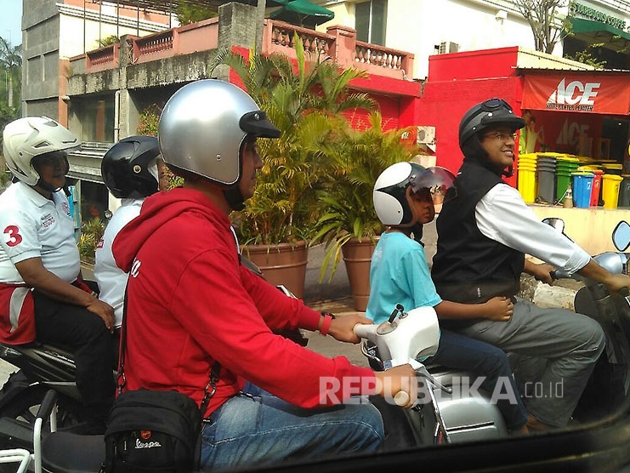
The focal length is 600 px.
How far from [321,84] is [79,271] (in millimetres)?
4678

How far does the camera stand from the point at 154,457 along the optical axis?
1385 millimetres

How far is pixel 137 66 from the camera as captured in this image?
3.56 metres

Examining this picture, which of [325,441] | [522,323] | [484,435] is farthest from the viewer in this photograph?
[522,323]

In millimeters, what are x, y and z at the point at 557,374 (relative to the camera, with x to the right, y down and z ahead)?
(839, 478, 2103)

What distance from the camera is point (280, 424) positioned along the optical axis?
158 centimetres

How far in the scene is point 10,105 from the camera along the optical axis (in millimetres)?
2425

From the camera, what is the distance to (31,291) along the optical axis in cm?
252

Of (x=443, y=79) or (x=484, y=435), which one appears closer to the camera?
(x=484, y=435)

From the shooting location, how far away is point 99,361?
97.4 inches

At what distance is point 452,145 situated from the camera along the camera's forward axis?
9.05ft

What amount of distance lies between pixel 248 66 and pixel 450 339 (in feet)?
16.9

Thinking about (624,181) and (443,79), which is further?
(443,79)

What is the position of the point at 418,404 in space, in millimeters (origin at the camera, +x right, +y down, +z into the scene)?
(293, 475, 1713)

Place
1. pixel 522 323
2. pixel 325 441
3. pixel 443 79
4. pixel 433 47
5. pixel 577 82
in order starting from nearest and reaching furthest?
1. pixel 325 441
2. pixel 522 323
3. pixel 577 82
4. pixel 443 79
5. pixel 433 47

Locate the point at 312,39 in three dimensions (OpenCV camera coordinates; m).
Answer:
(-0.05, -3.53, 10.84)

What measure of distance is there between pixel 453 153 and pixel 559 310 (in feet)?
2.49

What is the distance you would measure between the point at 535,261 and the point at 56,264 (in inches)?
80.4

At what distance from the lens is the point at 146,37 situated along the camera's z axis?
3490mm

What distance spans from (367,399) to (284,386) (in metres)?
0.32

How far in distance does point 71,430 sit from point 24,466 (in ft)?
1.80

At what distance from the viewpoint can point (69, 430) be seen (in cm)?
221

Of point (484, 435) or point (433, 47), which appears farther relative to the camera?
point (433, 47)
